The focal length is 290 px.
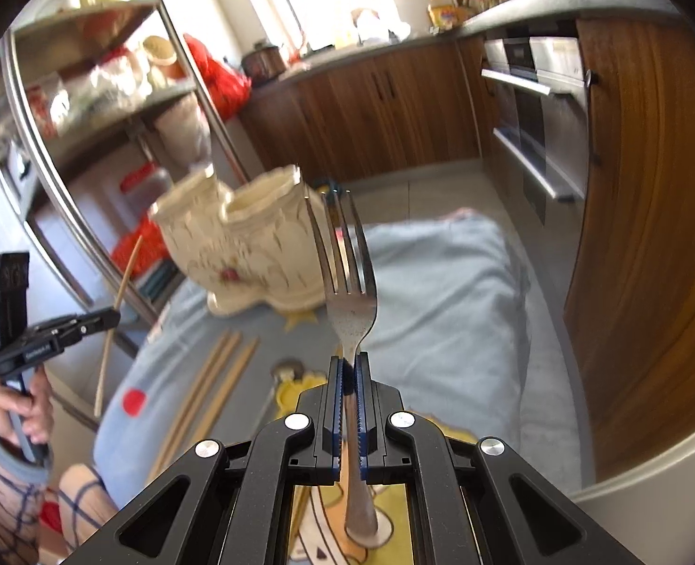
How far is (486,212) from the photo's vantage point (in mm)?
1141

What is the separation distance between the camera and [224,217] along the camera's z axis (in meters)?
0.219

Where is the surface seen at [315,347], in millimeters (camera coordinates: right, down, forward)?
(-28, 56, 246)

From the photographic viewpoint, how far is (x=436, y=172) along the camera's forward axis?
4.799ft

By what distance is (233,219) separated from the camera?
0.692ft

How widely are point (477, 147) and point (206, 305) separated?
148.9 cm

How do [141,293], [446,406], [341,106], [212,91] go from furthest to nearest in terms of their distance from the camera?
[341,106] → [212,91] → [141,293] → [446,406]

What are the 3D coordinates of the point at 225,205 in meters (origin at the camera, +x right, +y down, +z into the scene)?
(-0.110, -0.070, 0.241)

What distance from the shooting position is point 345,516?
0.436 feet

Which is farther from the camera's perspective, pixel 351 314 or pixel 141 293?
pixel 141 293

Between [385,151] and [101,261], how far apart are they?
138.9 cm

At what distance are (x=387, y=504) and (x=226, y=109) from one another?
149.6cm

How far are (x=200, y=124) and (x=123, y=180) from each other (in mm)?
349

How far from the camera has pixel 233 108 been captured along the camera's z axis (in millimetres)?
1144

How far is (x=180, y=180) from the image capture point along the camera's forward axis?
988mm

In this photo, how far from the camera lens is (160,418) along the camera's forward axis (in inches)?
9.26

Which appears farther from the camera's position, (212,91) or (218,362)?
(212,91)
